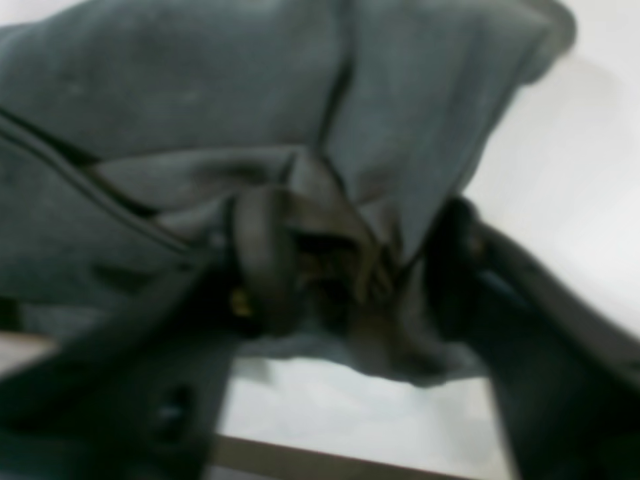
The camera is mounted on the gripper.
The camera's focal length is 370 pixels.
Please identify which of the surface at x=563, y=263 and the surface at x=597, y=35 is nearest the camera. Use a full sentence.
Of the surface at x=563, y=263 and the surface at x=597, y=35, the camera is closer to the surface at x=597, y=35.
Estimate how far the surface at x=605, y=382 lies from the surface at x=597, y=35 in the physical scene. Use a full sentence.
The direct distance between the surface at x=597, y=35 and the surface at x=605, y=382 works out to 3.3 inches.
Camera-to-surface at x=605, y=382 range? Use a full sentence.
The distance between the lens and the surface at x=605, y=382 is 1.9 inches.
